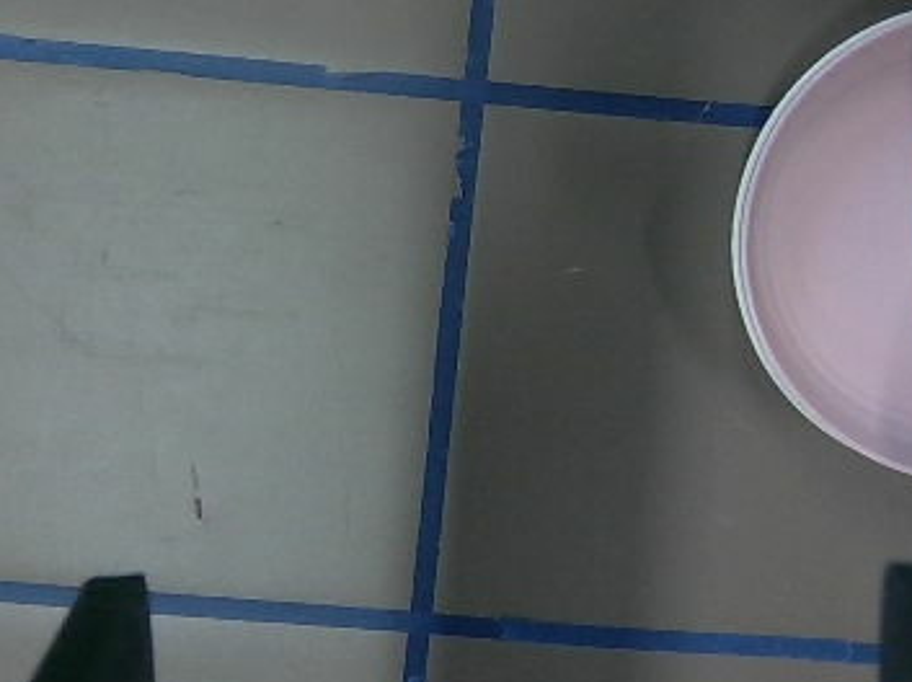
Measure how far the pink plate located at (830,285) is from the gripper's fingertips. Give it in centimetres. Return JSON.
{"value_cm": 39.6}
